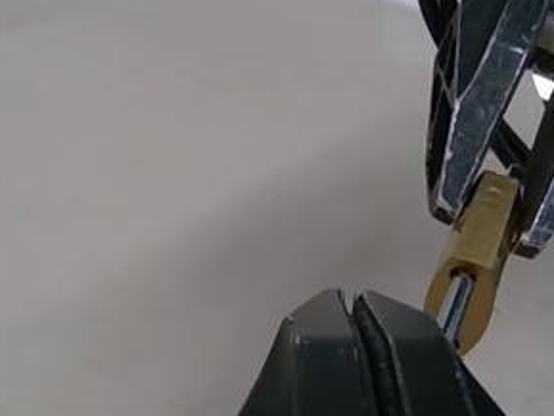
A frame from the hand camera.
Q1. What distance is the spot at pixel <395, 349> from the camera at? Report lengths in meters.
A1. About 0.074 m.

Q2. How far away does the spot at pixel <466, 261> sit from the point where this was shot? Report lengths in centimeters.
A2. About 10.7 cm.

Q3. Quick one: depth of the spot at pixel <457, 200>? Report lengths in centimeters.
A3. About 11.7 cm.

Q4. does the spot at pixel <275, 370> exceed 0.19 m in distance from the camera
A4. No.

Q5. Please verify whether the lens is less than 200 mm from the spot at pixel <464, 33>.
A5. Yes.

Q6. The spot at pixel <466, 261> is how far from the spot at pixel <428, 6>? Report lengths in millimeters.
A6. About 115 mm.

